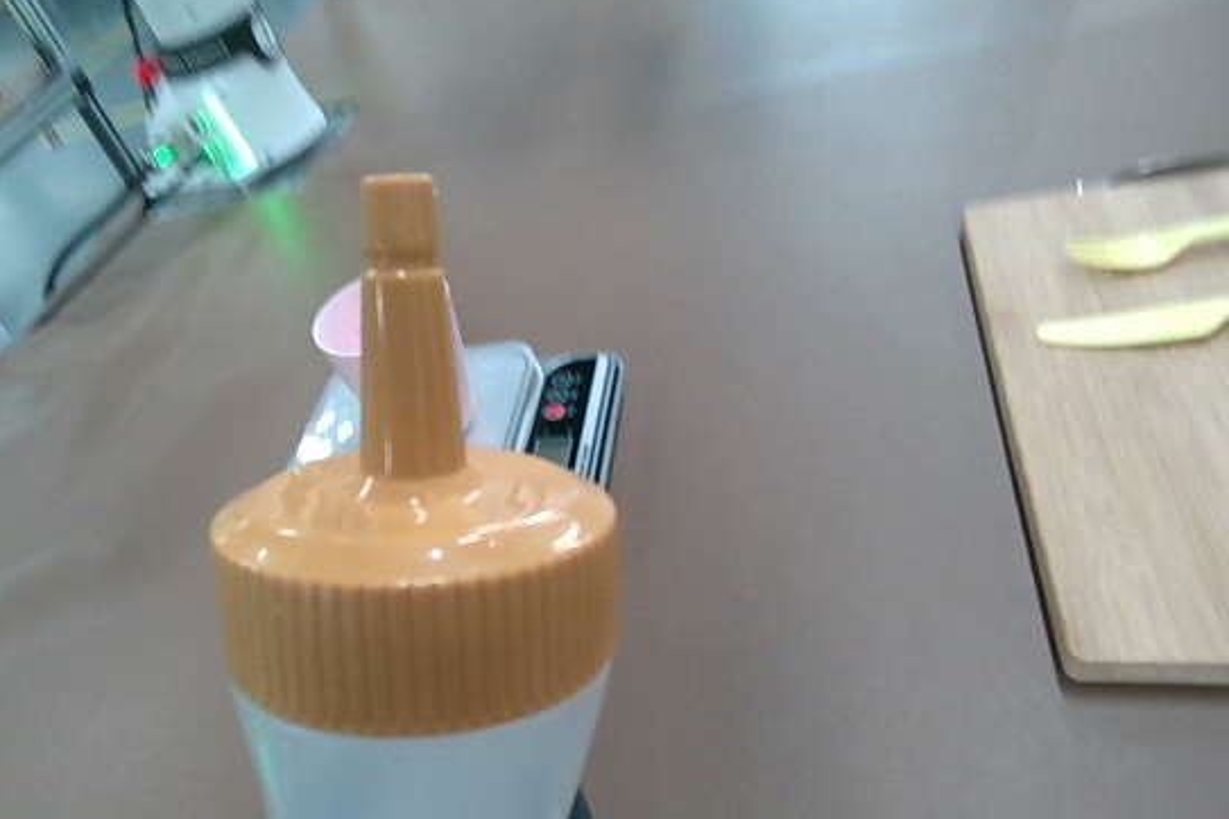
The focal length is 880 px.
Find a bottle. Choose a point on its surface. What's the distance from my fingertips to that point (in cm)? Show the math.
Where the fingertips would meet: at (452, 815), depth ≈ 16.4 cm
Bottle: at (417, 584), depth ≈ 8.5 cm
Forward = object depth − fingertip depth = 8.5 − 16.4 = -7.9 cm
Right of the fingertips ≈ 0.2 cm
Down from the fingertips ≈ -5.1 cm
Total distance = √(forward² + right² + down²) = √((-7.9)² + 0.2² + (-5.1)²) = 9.4 cm
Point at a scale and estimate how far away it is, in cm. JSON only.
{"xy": [553, 408], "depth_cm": 52.6}
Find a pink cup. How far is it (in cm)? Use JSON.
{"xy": [336, 324], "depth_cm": 47.2}
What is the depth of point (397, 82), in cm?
105.3
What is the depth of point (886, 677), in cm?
37.5
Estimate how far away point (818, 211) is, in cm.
61.9
